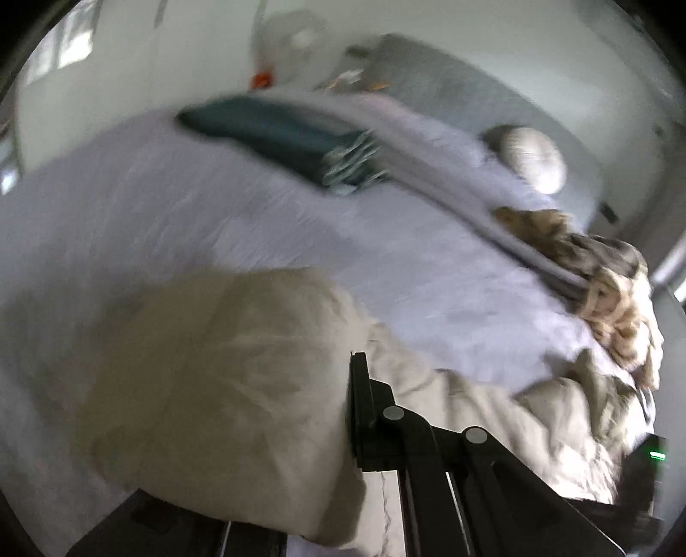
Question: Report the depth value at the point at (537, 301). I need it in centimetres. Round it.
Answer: 39 centimetres

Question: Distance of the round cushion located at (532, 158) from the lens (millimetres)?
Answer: 906 millimetres

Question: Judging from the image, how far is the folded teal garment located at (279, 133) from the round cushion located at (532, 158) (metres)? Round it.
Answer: 1.20 metres

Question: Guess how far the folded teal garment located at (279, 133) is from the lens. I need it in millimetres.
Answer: 359 millimetres

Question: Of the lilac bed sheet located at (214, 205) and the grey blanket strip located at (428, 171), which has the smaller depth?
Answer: the lilac bed sheet

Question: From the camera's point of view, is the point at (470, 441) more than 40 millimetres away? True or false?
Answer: true

